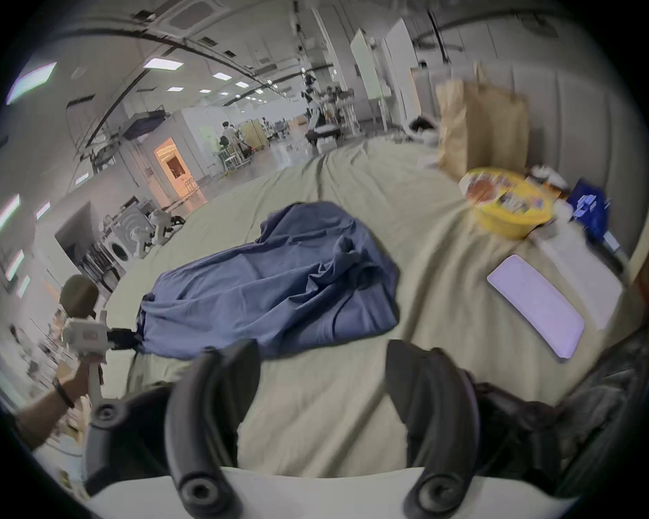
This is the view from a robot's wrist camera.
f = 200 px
**How far is pixel 249,245 from me, looking through this camera? Use m. Use a full sentence.**
The distance from the camera to pixel 249,245 is 0.43 m.

**Guess how far pixel 456,394 is from the lens. Use m. Use a full sentence.**
From the viewpoint of this photo, pixel 456,394 is 0.04 m away.

**Measure pixel 456,394 to pixel 295,127, straight line. Use m. Use a full sentence.**
Pixel 456,394 and pixel 295,127 sit about 7.26 m from each other.

**From pixel 249,245, how far is pixel 286,92? Use m. Use a full sentence.**
The vector from pixel 249,245 to pixel 286,92 has a length of 7.20 m.

**Does pixel 289,269 or pixel 295,127 sit farther from the camera? Use a full sentence.**
From the camera's viewpoint, the farther of pixel 289,269 and pixel 295,127 is pixel 295,127.

**depth from camera for pixel 230,134
Use m. Use a full sentence.**
Pixel 230,134 is at a depth of 4.97 m.

